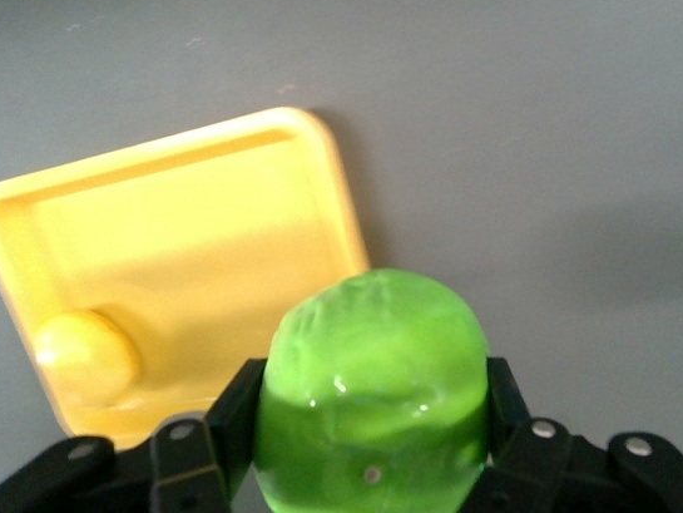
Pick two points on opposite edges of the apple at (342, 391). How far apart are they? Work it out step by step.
Actual size ≈ 6.3 cm
Endpoints: (261, 391), (488, 391)
Apparent size = 488 - 261 = 227 px
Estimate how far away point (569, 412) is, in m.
0.378
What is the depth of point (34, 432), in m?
0.464
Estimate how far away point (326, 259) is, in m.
0.377
